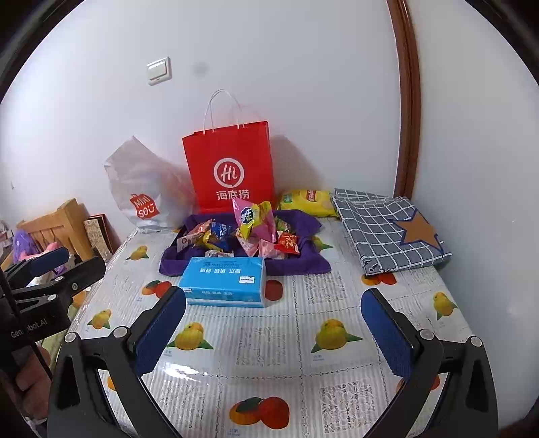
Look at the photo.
20 cm: is the blue tissue pack wider than that? True or false? Answer: false
Depth of the yellow snack bag near (315, 202) from the viewer? Reply in plain English. Answer: It's 60.2 cm away.
The purple cloth near (309, 262) or the blue tissue pack: which one is nearer the camera? Reply in plain English. Answer: The nearer one is the blue tissue pack.
